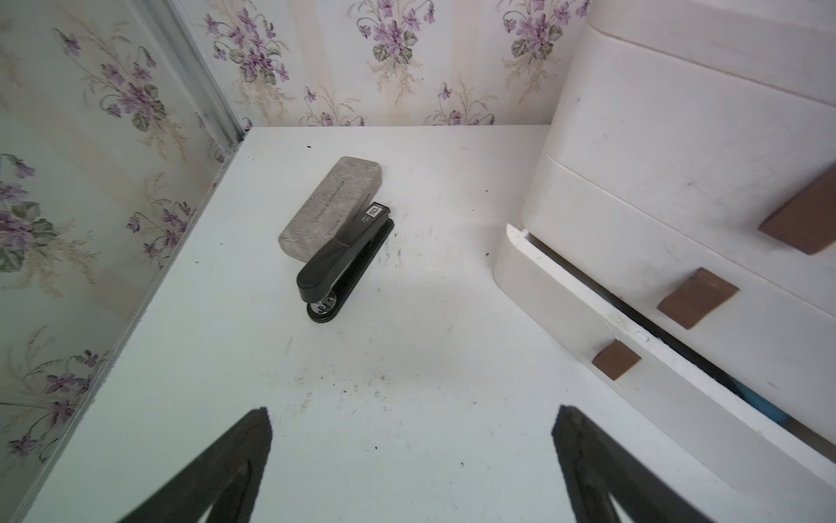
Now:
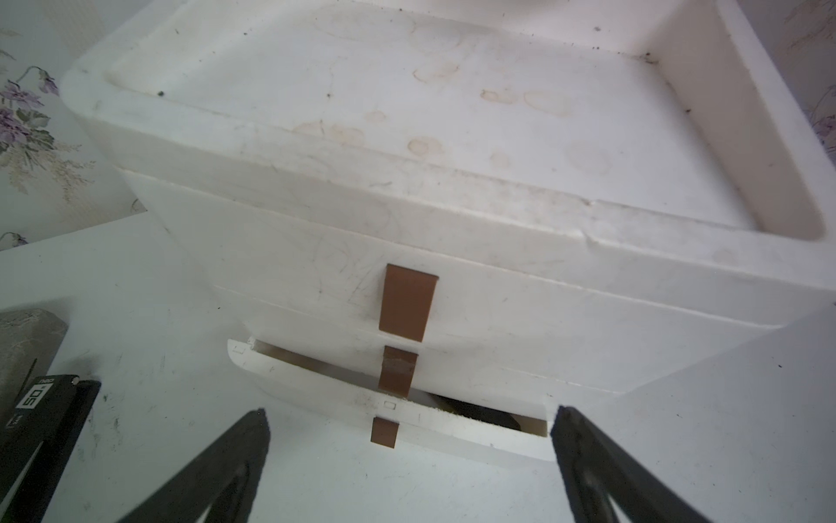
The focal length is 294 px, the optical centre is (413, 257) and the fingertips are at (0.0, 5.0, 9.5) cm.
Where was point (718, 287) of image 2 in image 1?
out of view
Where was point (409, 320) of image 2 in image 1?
[790, 238]
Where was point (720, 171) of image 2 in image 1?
out of view
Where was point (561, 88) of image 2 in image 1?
out of view
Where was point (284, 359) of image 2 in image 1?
[549, 255]
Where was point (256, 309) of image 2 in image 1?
[571, 199]
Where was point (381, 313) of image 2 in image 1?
[763, 220]
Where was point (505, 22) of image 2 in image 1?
out of view
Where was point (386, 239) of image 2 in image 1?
out of view
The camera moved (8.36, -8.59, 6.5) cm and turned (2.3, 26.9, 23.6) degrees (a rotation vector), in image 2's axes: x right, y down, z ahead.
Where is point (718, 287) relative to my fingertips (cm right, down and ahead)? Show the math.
In image 1: out of view, so can't triangulate
Depth by eye ≈ 8.5 cm
Right of the camera = (x - centre x) * depth / focal length = (718 - 413) * 8.5 / 294 = 8.8 cm
Down from the camera = (y - centre y) * depth / focal length = (287 - 257) * 8.5 / 294 = 0.9 cm
From the fingertips = (right, down, depth) - fingertips = (8.8, 0.9, 8.5) - (0.0, 5.0, 9.5) = (8.8, -4.1, -1.0) cm
Between the fingers? no
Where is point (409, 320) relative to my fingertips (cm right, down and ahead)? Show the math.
In image 1: (790, 238)
Lens distortion: small
Corrected for the turn = (790, 238) rotated by (-2.3, -26.9, -23.6) degrees = (530, 174)
Disparity in y = 174 - 320 = -146 px
Pixels from centre = 174 - 257 = -83 px
Depth = (focal length * move down - pixels from centre * move ahead) / disparity = (294 * (-8.59) - (-83) * 6.5) / (-146) = (-2525.46 - (-539.5)) / (-146) = -1985.96 / (-146) = 13.6 cm
Right of the camera ≈ -0.2 cm
Down from the camera ≈ 2.7 cm
From the fingertips = (right, down, depth) - fingertips = (-0.2, 2.7, 13.6) - (0.0, 5.0, 9.5) = (-0.2, -2.3, 4.1) cm
Between the fingers? no
